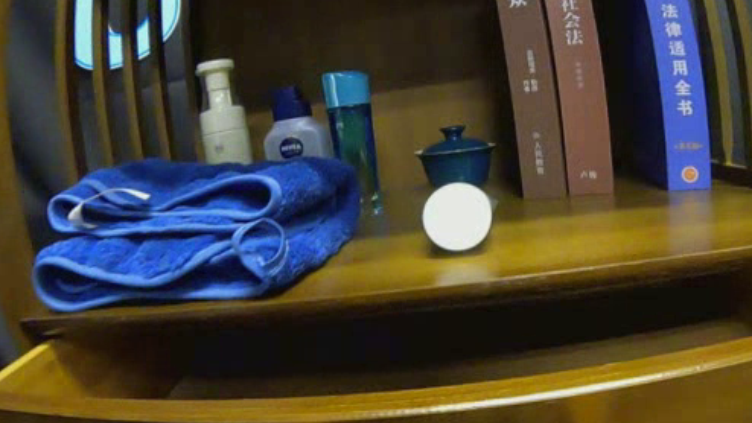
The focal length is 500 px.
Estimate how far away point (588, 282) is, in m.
0.22
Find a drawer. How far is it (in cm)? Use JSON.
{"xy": [469, 419], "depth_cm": 13.0}
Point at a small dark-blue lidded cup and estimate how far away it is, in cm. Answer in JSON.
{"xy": [455, 155], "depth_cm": 42.5}
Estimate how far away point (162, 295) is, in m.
0.23
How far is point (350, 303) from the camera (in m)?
0.22
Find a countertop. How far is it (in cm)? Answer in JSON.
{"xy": [621, 238], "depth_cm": 25.9}
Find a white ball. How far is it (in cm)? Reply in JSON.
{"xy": [457, 216], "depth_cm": 25.5}
